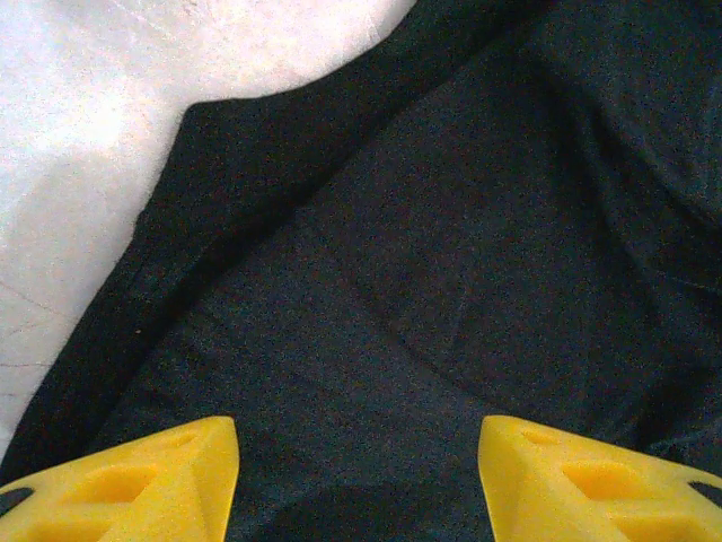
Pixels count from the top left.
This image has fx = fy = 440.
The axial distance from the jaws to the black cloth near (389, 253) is 6.0 cm.
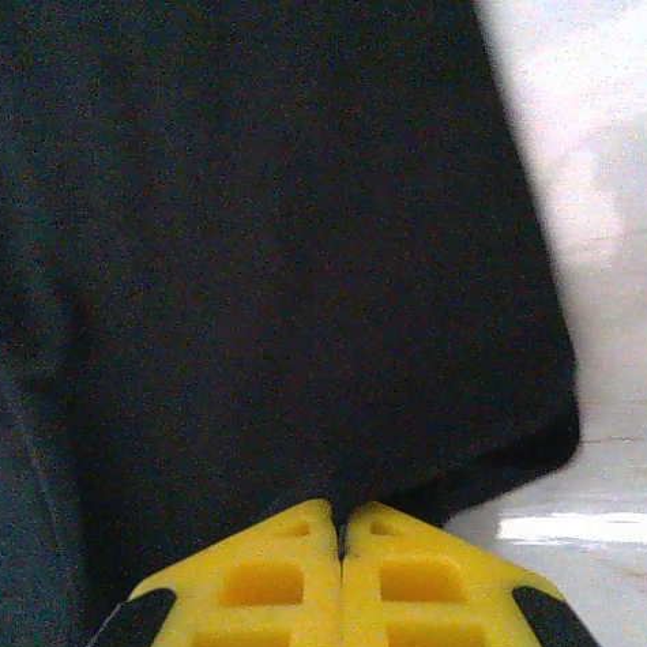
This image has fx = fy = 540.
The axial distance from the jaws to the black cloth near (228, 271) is 7.6 cm.
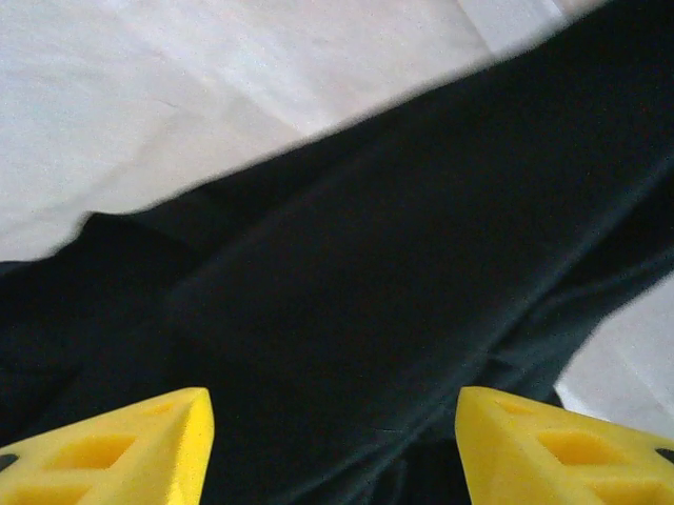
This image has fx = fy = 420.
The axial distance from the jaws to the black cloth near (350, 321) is 5.2 cm.
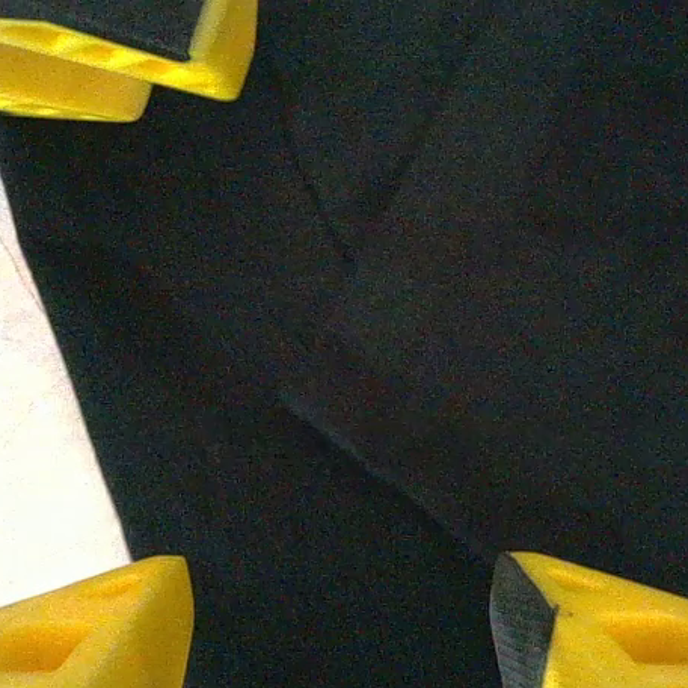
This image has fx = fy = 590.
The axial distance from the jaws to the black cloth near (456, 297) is 7.3 cm.
